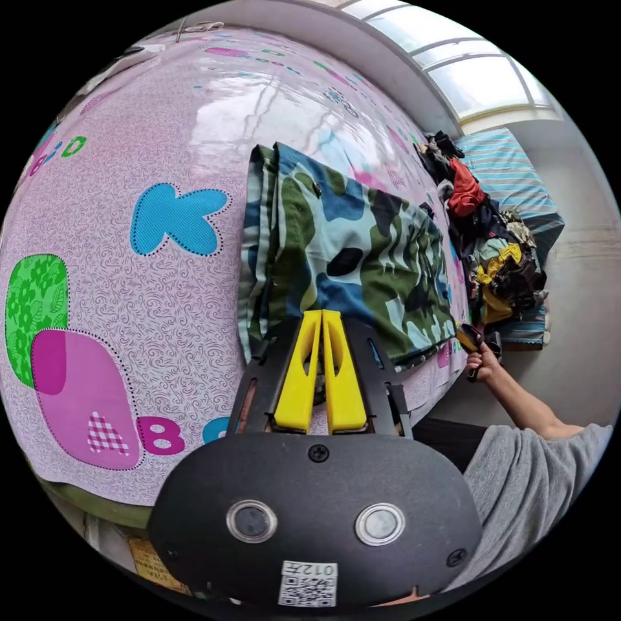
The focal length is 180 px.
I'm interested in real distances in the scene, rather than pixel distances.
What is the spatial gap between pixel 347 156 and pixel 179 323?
407 mm

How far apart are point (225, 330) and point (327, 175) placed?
0.210 m

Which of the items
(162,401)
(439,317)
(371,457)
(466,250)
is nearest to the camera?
(371,457)

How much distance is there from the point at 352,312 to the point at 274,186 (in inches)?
6.10

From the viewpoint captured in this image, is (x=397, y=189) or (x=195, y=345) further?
(x=397, y=189)

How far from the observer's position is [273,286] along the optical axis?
15.0cm

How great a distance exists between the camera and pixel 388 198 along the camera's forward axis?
24.1 centimetres

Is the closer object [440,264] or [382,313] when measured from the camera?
[382,313]

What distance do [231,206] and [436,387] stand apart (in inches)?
24.85

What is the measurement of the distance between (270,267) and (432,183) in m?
1.118

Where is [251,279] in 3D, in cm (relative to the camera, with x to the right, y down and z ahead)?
(-5.2, -3.0, 14.4)

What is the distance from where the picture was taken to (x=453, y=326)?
0.431m

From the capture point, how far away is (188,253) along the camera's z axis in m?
0.136

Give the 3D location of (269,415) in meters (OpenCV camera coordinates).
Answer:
(-0.017, 0.039, 0.064)

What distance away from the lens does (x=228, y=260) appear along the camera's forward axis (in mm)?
157

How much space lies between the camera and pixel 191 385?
0.128m

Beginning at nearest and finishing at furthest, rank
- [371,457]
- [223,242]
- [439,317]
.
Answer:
[371,457] < [223,242] < [439,317]

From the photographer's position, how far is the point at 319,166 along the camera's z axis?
0.573ft

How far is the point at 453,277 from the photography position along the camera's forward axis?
0.646 meters

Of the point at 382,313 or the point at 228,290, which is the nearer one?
the point at 228,290

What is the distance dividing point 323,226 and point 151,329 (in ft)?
0.628

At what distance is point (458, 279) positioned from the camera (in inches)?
28.44

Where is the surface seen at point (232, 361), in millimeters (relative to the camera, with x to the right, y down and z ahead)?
(-73, 41, 152)
